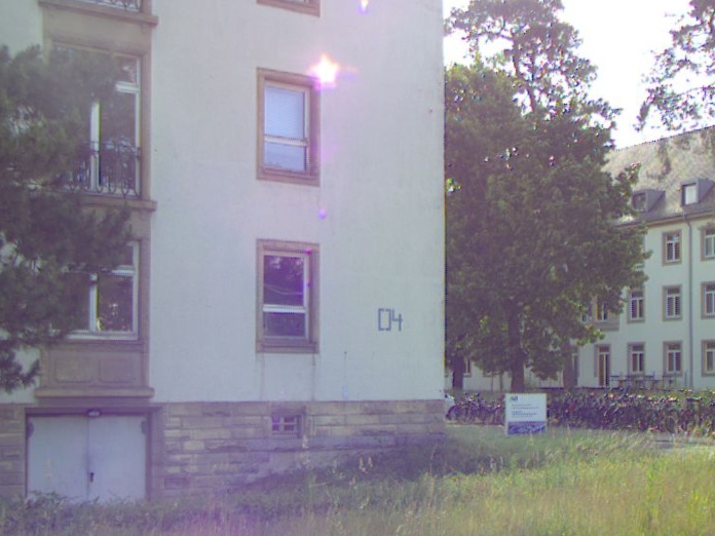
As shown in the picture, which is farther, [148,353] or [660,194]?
[660,194]

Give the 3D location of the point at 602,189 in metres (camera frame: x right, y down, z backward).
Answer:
(9.06, -2.77, -38.85)

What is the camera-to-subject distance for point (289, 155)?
25.2 metres

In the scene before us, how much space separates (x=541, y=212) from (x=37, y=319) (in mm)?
26150

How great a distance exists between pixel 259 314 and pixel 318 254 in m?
3.27

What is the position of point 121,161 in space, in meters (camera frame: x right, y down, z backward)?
(-5.13, -2.20, -21.81)

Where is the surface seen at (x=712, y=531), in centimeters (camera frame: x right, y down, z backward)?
(301, 217, -870)

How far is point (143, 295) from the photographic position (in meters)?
19.4

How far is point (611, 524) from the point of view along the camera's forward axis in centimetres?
823

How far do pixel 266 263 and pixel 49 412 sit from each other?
7.48 metres

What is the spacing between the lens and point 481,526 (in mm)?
8169

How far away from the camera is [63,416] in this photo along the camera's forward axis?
18.7m

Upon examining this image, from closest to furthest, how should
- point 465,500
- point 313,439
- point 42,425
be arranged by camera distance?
point 465,500 → point 42,425 → point 313,439

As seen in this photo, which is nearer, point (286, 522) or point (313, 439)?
point (286, 522)

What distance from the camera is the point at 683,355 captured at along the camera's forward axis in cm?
6630

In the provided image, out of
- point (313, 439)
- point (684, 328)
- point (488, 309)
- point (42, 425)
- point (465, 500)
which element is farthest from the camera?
point (684, 328)

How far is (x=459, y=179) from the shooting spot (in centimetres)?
3854

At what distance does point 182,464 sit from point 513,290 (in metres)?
19.0

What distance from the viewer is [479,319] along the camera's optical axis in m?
40.8

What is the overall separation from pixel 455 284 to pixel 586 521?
2655 cm

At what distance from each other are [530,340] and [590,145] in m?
7.17

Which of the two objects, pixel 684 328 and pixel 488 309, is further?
pixel 684 328

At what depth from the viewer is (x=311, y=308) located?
2153 cm
